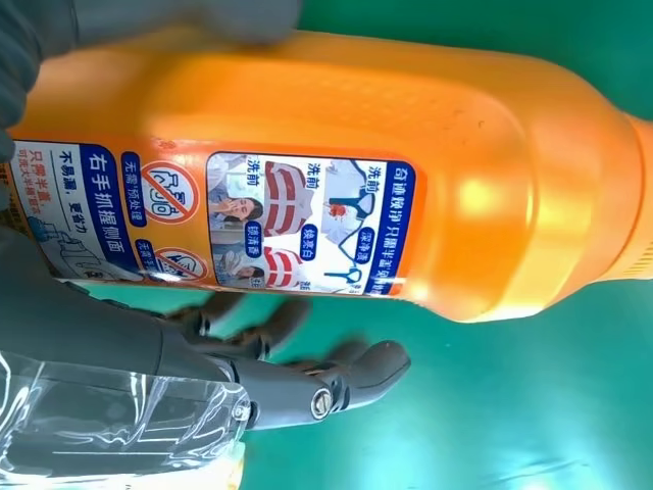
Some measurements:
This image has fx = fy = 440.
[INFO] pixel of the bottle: column 444, row 133
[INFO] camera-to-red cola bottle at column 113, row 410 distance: Not in view
